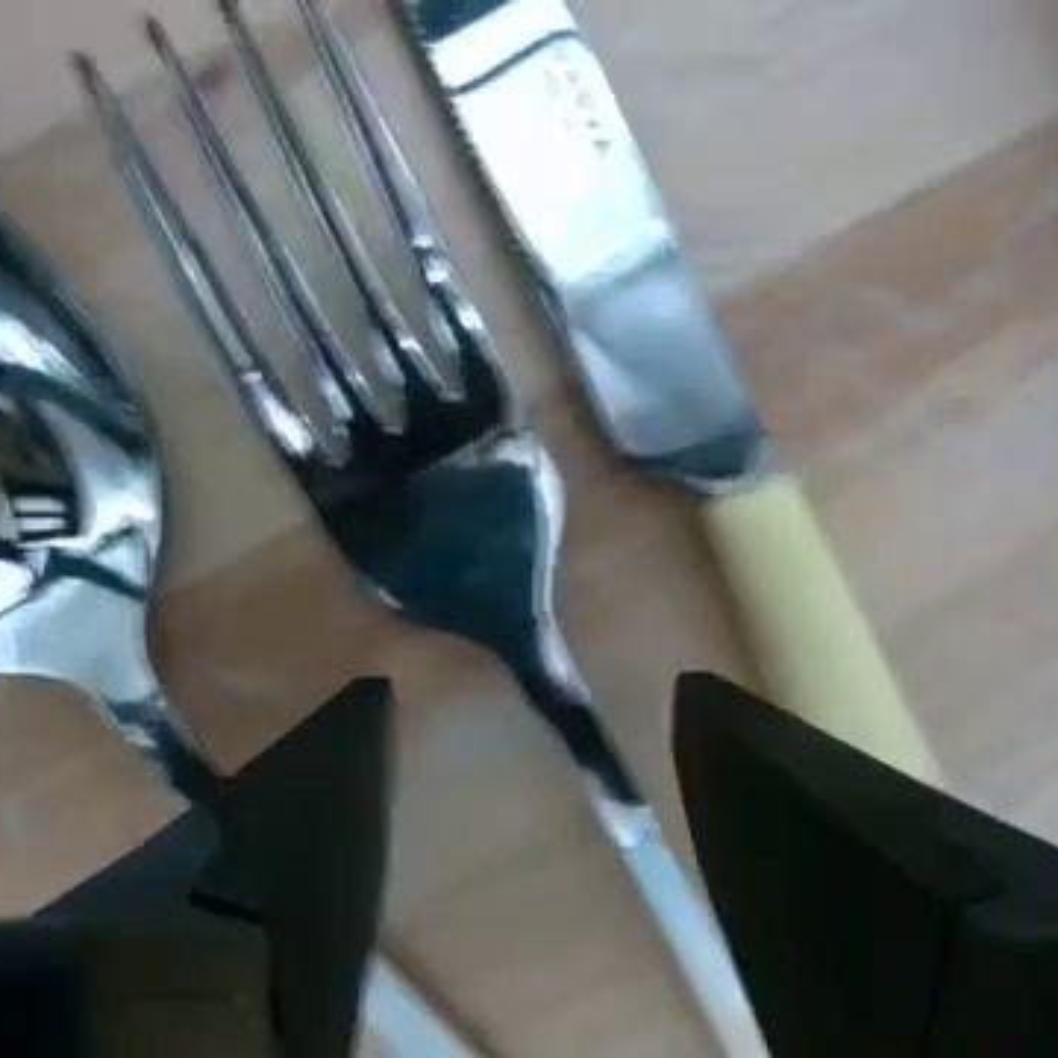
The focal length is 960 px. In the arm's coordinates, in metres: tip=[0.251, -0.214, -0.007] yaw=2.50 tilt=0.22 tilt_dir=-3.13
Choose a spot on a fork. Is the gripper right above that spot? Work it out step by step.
Fork: pixel (421, 468)
Going straight down, the gripper lands at: (517, 700)
Gap right in the picture ≈ -0.011 m
Gap up in the picture ≈ 0.027 m
Picture right, in the arm's axes = (cos(yaw), sin(yaw)) = (cos(2.50), sin(2.50)) = (-0.801, 0.598)
Picture up, in the arm's axes = (-sin(yaw), cos(yaw)) = (-0.598, -0.801)
Move = gap right * picture right + gap up * picture up = -0.011 * (-0.801, 0.598) + 0.027 * (-0.598, -0.801) = (-0.007, -0.028) m
Target = tip + move = (0.251, -0.214) + (-0.007, -0.028) = (0.244, -0.242) m
Distance to move = sqrt((-0.007)^2 + (-0.028)^2) = 0.029 m
Lined up (within 0.02 m)? 0.029 >= 0.02, so no
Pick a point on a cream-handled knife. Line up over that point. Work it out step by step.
Cream-handled knife: pixel (515, 69)
Going straight down, the gripper lands at: (517, 700)
Gap right in the picture ≈ -0.001 m
Gap up in the picture ≈ 0.068 m
Picture right, in the arm's axes = (cos(yaw), sin(yaw)) = (cos(2.50), sin(2.50)) = (-0.801, 0.598)
Picture up, in the arm's axes = (-sin(yaw), cos(yaw)) = (-0.598, -0.801)
Move = gap right * picture right + gap up * picture up = -0.001 * (-0.801, 0.598) + 0.068 * (-0.598, -0.801) = (-0.040, -0.055) m
Target = tip + move = (0.251, -0.214) + (-0.040, -0.055) = (0.211, -0.269) m
Distance to move = sqrt((-0.040)^2 + (-0.055)^2) = 0.068 m
Already lined up (within 0.02 m)? 0.068 >= 0.02, so no
